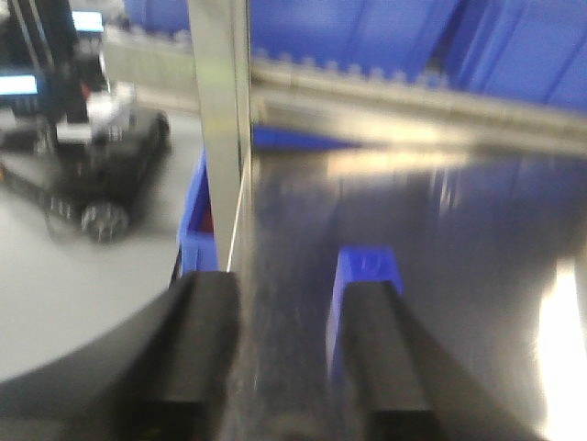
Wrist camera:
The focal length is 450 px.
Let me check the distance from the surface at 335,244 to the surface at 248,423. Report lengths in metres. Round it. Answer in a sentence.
Measured in 3D, the distance from the surface at 335,244 to the surface at 248,423 is 0.21 m.
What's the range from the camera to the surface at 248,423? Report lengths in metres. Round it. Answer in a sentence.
In this image, the depth of the surface at 248,423 is roughly 0.30 m.
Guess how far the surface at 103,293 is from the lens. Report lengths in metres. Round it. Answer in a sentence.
The camera is separated from the surface at 103,293 by 1.25 m.
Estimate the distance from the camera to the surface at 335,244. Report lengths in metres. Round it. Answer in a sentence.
The surface at 335,244 lies at roughly 0.47 m from the camera.
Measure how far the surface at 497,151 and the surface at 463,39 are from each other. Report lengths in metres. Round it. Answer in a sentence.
The 3D distance between the surface at 497,151 and the surface at 463,39 comes to 0.17 m.
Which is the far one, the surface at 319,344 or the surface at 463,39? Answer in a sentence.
Of the two, the surface at 319,344 and the surface at 463,39, the farther is the surface at 463,39.
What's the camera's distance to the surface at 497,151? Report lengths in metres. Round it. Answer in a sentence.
From the lens, the surface at 497,151 is about 0.61 m away.
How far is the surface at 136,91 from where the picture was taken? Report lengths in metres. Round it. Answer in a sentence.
Along the camera's viewing axis, the surface at 136,91 is 0.60 m out.
